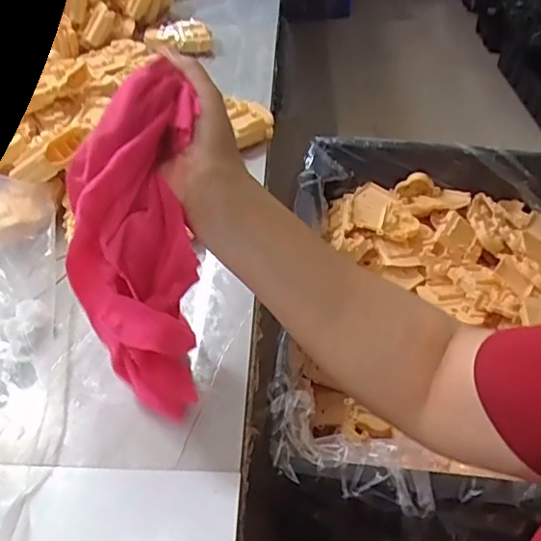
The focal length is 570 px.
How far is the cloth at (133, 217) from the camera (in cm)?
38.7
